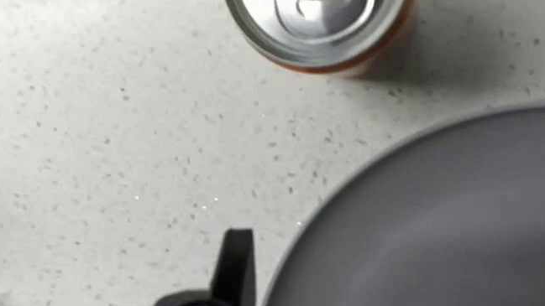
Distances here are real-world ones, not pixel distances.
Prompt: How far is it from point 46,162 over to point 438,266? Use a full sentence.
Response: Point 46,162 and point 438,266 sit about 19.8 cm from each other.

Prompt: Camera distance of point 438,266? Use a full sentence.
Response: Point 438,266 sits 27.1 cm from the camera.

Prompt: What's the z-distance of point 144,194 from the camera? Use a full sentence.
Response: The camera depth at point 144,194 is 30.3 cm.

